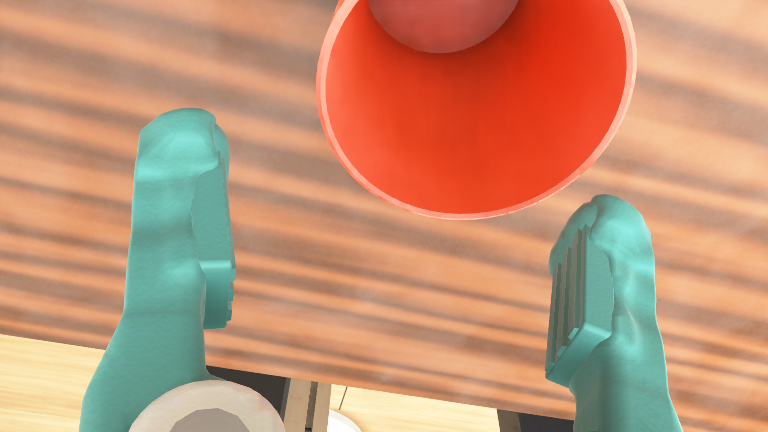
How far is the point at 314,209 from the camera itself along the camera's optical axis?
0.269 meters

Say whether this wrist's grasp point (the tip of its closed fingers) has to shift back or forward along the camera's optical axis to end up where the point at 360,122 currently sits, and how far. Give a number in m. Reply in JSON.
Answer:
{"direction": "forward", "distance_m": 0.025}

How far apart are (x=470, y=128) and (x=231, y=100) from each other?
0.112 meters

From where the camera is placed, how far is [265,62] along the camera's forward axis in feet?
0.730

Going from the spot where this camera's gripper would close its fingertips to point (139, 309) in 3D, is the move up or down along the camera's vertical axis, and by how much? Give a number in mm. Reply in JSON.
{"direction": "down", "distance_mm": 18}

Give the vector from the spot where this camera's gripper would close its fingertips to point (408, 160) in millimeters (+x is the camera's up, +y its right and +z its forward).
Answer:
(10, 3, 31)

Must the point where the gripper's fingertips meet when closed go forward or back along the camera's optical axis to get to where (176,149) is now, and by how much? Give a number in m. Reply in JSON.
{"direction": "back", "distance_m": 0.024}

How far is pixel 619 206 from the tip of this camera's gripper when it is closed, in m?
0.045

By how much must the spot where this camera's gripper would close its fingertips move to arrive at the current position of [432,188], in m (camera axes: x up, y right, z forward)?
(0.002, 0.009, 0.025)

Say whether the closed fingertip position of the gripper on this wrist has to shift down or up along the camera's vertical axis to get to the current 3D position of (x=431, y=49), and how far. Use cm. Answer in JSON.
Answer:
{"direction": "up", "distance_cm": 5.7}

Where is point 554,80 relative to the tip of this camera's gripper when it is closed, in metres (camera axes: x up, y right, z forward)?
(0.033, 0.044, 0.033)

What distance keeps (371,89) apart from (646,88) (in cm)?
12.7

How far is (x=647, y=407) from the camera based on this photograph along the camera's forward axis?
3.28 inches

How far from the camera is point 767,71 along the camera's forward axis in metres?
0.222

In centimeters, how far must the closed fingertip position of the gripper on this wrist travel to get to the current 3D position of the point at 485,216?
2.9

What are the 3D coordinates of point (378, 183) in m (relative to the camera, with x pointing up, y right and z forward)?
(0.008, -0.001, 0.138)

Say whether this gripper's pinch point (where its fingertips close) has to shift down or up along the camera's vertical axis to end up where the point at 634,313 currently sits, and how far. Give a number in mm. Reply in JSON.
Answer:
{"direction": "down", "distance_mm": 23}

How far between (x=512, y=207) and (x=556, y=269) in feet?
0.076

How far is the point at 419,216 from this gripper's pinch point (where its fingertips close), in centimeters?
14.9

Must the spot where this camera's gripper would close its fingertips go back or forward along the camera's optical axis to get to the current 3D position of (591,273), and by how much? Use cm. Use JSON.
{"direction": "back", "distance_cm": 1.9}
